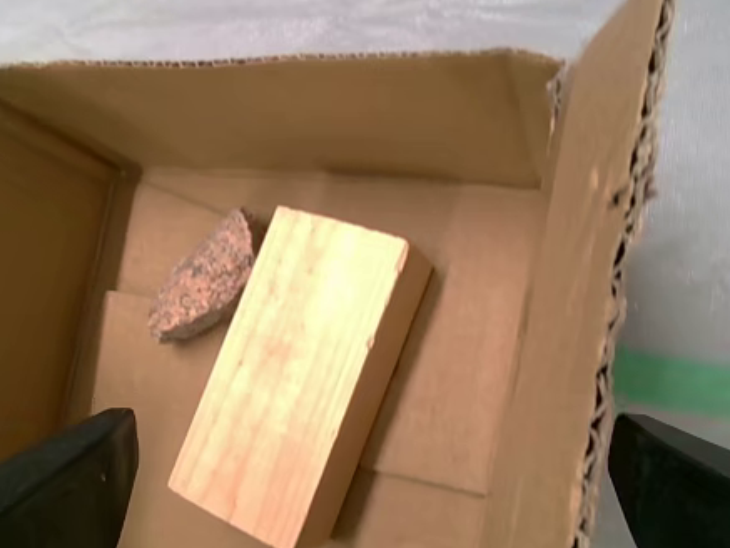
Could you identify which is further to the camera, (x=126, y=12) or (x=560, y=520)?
(x=126, y=12)

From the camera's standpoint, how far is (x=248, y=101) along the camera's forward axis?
232 millimetres

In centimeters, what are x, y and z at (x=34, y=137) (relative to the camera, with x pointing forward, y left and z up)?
(29.0, 15.2, 6.3)

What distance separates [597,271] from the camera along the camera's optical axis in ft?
0.298

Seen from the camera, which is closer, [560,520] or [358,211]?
[560,520]

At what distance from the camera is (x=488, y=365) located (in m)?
0.256

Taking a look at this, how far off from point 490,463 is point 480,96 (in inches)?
5.33

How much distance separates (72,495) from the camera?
0.079 metres

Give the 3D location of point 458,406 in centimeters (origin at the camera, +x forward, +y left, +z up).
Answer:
(25.6, -3.7, -5.3)

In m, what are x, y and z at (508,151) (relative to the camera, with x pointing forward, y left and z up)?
(0.236, -0.050, 0.043)

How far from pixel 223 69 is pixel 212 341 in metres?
0.131

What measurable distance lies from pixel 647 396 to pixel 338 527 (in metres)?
0.132

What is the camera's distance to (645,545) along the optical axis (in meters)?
0.097

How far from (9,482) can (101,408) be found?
0.850 feet

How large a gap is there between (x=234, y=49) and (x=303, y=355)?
7.03 inches

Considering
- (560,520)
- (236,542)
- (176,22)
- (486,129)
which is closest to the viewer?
(560,520)

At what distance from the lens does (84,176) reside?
322mm

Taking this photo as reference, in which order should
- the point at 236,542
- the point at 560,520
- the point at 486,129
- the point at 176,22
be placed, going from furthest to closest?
the point at 176,22
the point at 236,542
the point at 486,129
the point at 560,520

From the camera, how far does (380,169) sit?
280mm

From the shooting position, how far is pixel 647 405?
0.241 meters

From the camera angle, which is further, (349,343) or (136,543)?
(136,543)

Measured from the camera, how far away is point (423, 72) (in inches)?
7.48

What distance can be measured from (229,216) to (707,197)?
191 mm
